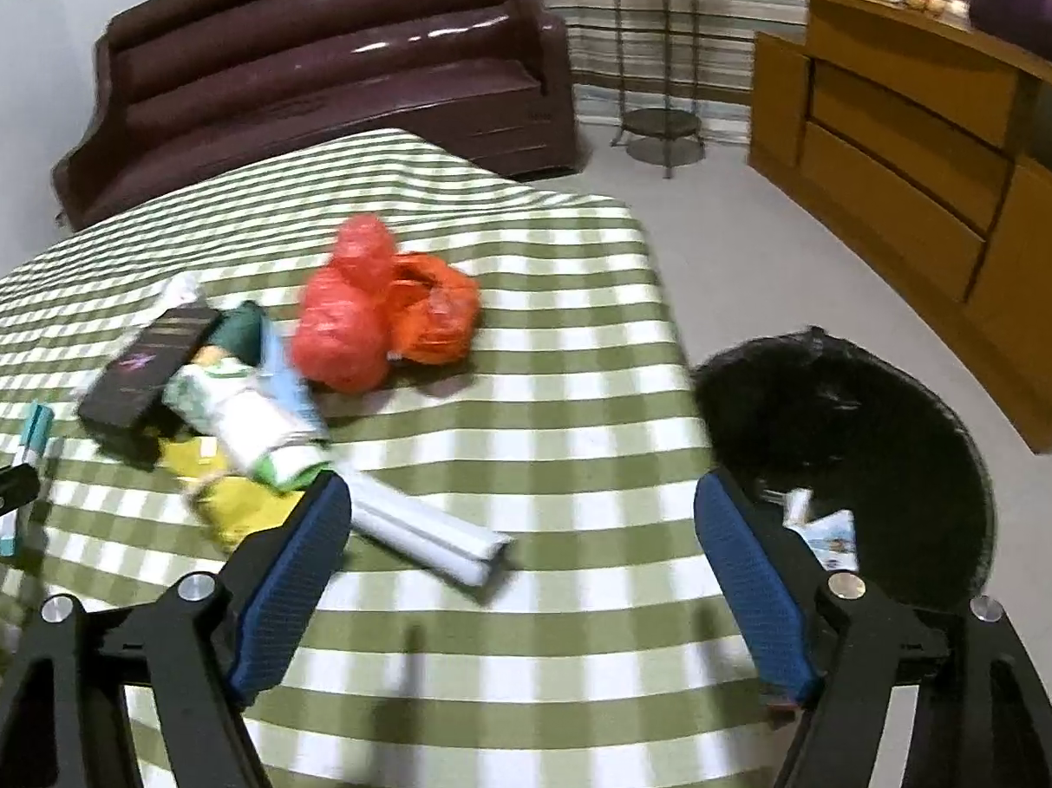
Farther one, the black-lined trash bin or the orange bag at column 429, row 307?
Farther: the black-lined trash bin

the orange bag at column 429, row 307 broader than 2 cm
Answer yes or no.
Yes.

